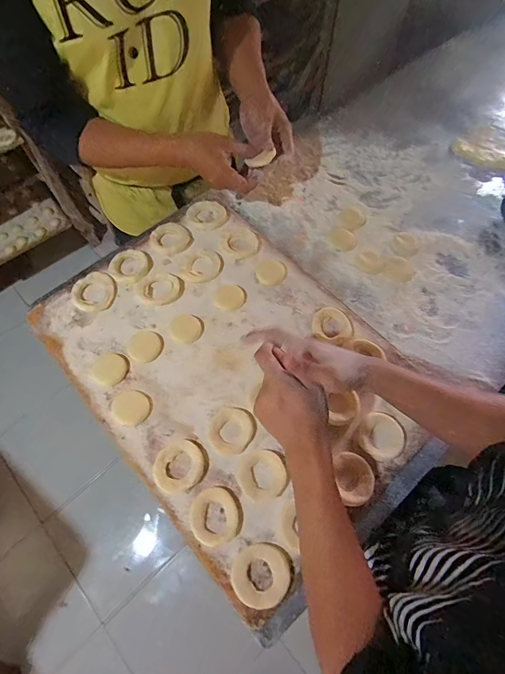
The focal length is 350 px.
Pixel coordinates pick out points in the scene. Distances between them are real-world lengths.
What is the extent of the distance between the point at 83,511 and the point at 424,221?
1612mm

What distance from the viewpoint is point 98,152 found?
0.59m

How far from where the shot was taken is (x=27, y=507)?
1.35 m

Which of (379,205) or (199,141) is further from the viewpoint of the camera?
(379,205)

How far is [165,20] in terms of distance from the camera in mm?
537

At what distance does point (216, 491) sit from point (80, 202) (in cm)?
154.7

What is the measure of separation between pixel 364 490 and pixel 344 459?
0.05 meters

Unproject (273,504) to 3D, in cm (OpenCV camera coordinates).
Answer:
(2.9, 22.8, 48.1)

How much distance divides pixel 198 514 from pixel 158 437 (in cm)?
12.1

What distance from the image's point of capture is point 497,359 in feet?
1.90

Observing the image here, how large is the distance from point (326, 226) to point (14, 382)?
1889 millimetres

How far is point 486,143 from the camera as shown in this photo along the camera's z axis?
0.82m

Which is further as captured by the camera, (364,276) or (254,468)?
(364,276)

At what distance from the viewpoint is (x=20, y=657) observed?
43.55 inches

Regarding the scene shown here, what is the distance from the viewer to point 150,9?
1.708 feet

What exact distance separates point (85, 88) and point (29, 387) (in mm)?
1753

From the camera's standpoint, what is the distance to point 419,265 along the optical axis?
66.2cm

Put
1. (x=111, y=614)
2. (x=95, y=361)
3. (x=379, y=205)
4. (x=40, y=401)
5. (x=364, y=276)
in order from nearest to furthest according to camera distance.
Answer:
1. (x=95, y=361)
2. (x=364, y=276)
3. (x=379, y=205)
4. (x=111, y=614)
5. (x=40, y=401)

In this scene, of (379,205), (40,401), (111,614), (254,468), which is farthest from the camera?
(40,401)

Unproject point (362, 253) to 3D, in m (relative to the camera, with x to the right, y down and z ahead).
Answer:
(0.206, -0.158, 0.664)

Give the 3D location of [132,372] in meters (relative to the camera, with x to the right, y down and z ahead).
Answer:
(-0.190, 0.056, 0.560)

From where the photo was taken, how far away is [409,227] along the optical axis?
709mm
